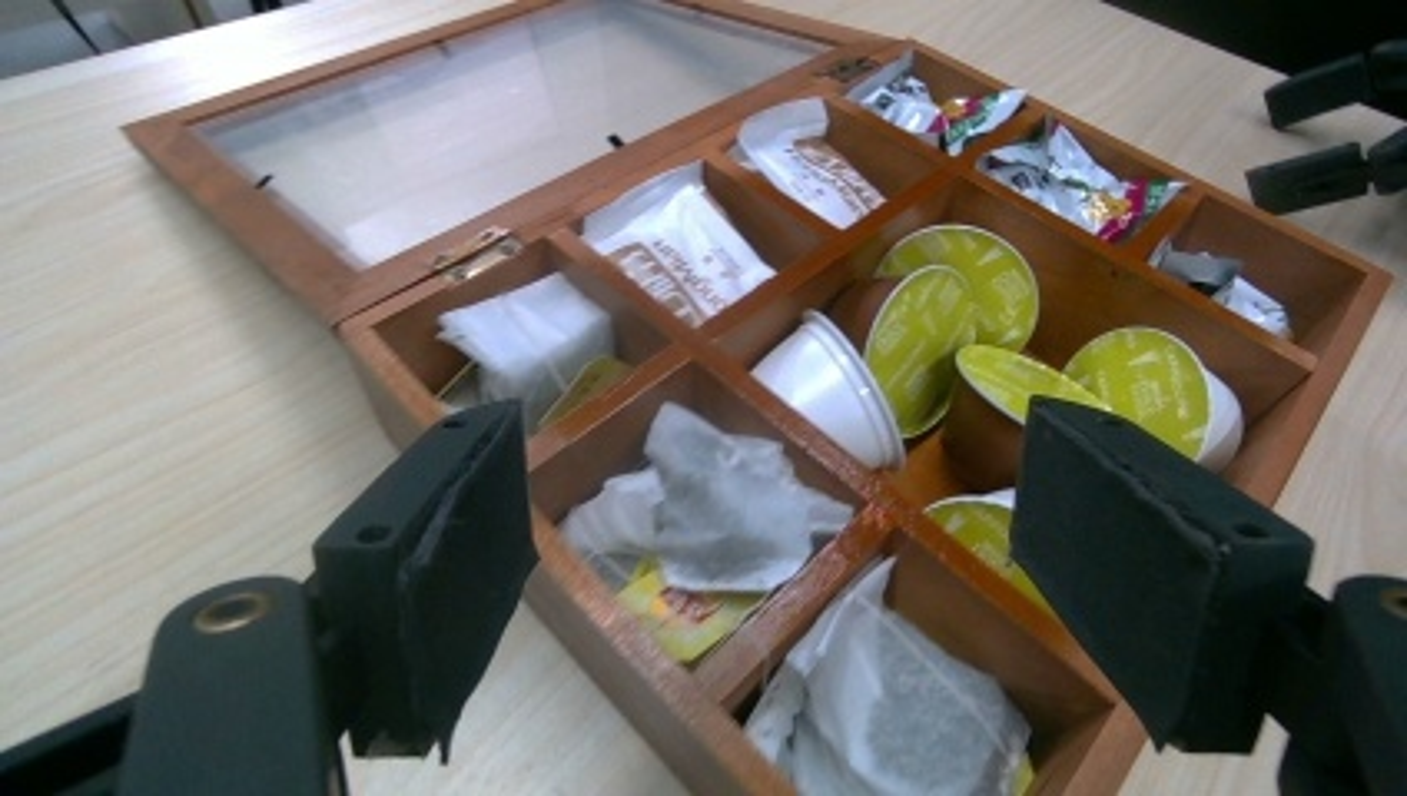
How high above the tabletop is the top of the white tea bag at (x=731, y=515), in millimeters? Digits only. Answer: 53
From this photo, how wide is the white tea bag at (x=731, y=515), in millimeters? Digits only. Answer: 39
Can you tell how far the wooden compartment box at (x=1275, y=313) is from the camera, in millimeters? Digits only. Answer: 241
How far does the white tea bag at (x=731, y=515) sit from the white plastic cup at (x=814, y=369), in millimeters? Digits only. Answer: 52
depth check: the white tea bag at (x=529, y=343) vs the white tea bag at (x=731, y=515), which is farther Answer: white tea bag at (x=529, y=343)
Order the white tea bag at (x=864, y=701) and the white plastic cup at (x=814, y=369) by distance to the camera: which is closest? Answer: white tea bag
